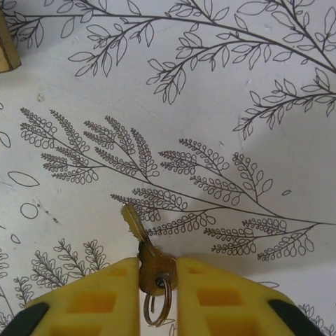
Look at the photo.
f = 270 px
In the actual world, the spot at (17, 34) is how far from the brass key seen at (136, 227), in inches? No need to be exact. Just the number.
3
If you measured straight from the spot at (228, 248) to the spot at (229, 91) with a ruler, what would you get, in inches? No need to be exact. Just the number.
2
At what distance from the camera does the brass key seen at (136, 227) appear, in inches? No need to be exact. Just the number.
4
